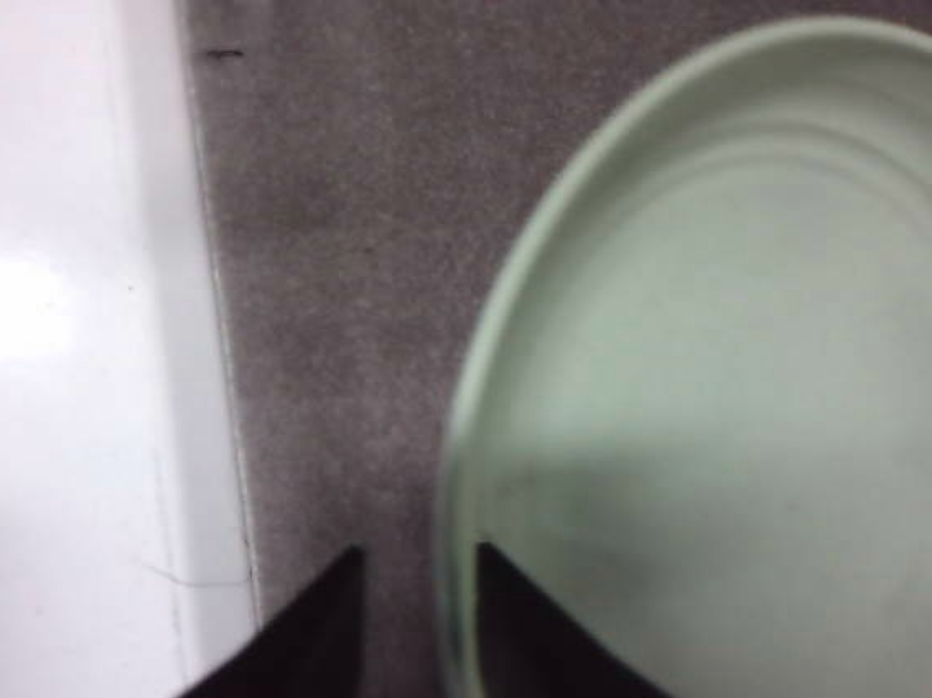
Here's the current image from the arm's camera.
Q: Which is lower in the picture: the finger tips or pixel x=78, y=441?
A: The finger tips
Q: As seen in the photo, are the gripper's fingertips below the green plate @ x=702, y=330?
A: Yes
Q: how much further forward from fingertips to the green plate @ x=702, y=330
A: ~0.080 m
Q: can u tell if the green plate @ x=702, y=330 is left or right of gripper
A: Right
